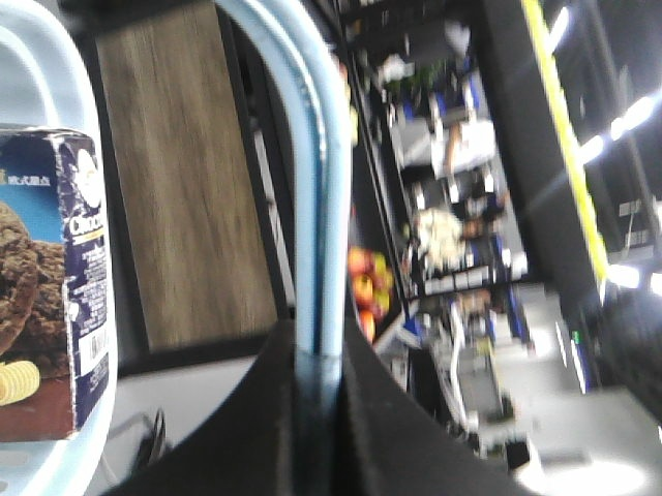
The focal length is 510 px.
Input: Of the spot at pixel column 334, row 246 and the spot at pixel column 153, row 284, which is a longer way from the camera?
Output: The spot at pixel column 153, row 284
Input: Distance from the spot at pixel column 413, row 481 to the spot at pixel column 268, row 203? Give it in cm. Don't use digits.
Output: One hundred thirty centimetres
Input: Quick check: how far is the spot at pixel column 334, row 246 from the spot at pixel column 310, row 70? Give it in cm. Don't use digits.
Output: Three centimetres
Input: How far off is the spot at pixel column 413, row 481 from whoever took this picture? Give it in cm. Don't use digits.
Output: Six centimetres
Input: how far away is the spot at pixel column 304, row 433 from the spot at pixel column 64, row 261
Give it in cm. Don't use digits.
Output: Eighteen centimetres
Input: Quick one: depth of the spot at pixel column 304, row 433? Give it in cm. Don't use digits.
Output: Nine centimetres
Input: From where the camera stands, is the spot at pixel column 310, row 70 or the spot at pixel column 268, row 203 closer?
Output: The spot at pixel column 310, row 70
